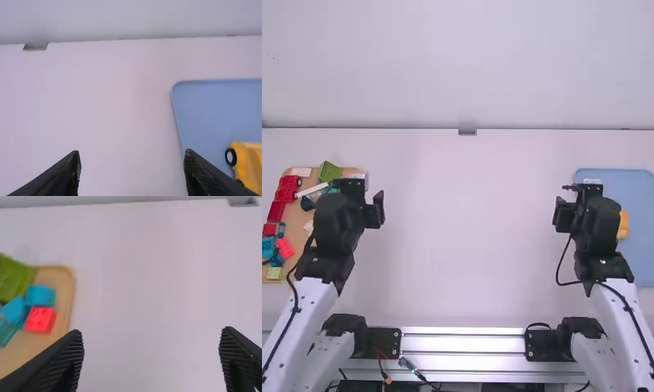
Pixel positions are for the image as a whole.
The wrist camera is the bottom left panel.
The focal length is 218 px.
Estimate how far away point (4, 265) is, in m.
0.318
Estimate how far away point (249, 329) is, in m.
0.313
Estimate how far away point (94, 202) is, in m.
0.505
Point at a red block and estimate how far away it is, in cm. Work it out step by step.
Location: (41, 319)
Edges: (27, 316), (54, 323)
Span in the image = √((54 - 27)² + (323 - 316)²) = 28 px
Actual span ≈ 3.7 cm
Distance from the camera = focal length × actual span / span in the image = 218 × 3.7 / 28 = 28.8 cm
